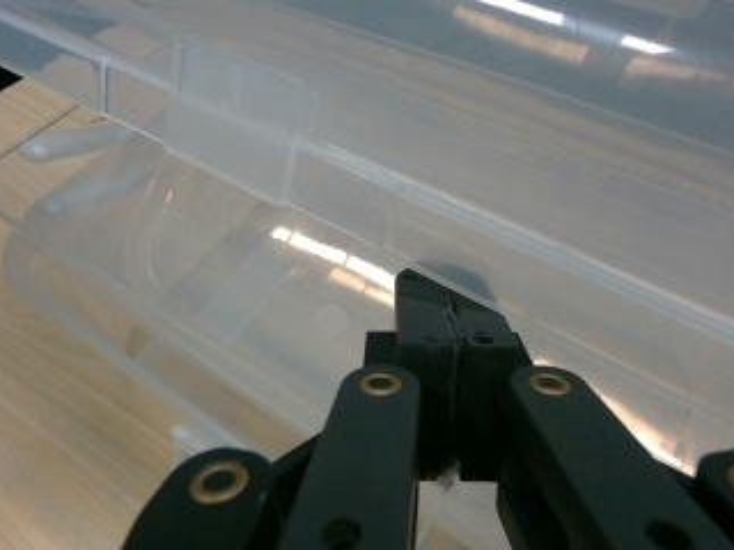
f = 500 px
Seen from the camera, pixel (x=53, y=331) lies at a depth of 0.318m.
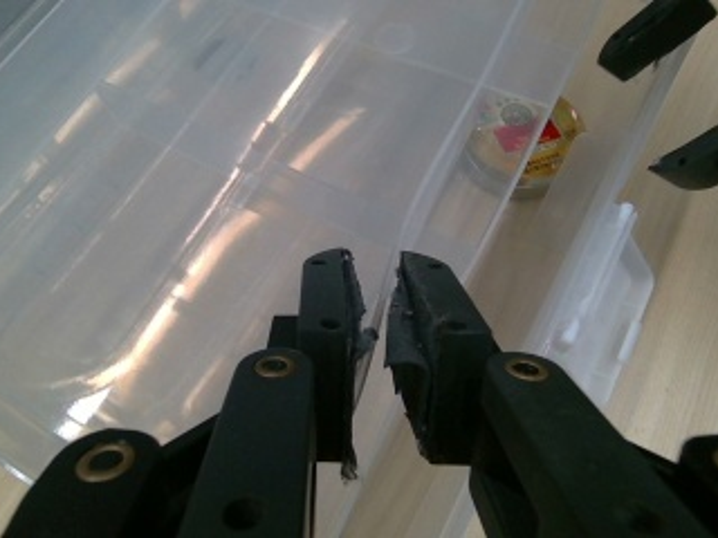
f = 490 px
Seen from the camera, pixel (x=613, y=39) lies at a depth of 0.218m.
